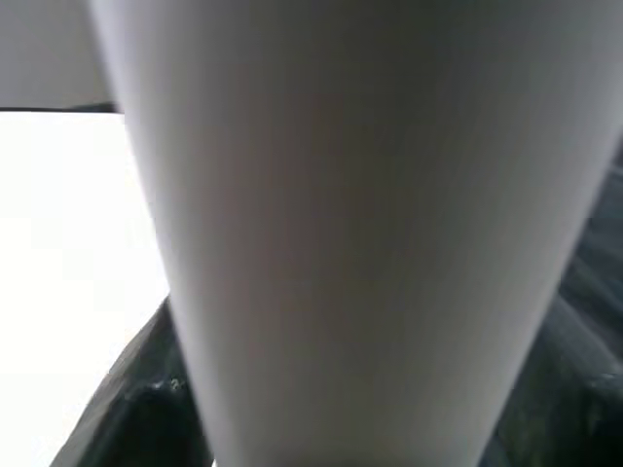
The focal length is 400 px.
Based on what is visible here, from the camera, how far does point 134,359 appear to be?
0.060m

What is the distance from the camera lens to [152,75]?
0.040 m

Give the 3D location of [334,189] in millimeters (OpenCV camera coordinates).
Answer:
(3, -5, 47)

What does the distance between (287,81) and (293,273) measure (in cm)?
2.5

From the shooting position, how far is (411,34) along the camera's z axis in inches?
1.58

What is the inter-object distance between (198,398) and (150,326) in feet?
0.048

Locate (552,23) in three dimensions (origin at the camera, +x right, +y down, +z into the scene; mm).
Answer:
(25, -21, 41)

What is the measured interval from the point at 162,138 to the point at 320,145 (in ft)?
0.058

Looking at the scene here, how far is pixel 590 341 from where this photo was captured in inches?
2.43

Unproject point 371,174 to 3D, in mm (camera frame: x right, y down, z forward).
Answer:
(7, -6, 46)

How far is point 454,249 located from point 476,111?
18 mm

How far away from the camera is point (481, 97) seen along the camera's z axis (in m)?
0.045

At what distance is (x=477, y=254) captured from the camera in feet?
0.175

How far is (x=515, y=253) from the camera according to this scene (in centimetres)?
5.5

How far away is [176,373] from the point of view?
0.060 meters

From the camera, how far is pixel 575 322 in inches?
2.58
